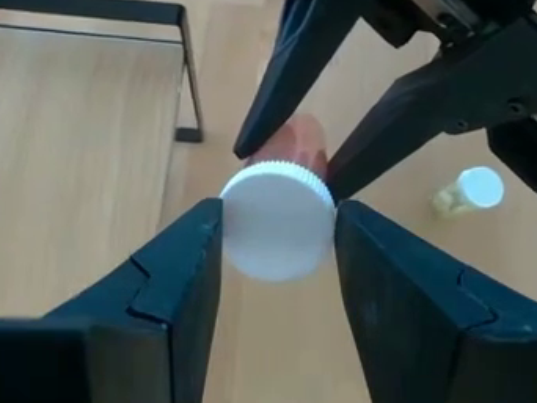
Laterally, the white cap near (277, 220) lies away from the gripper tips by 1 millimetre left.
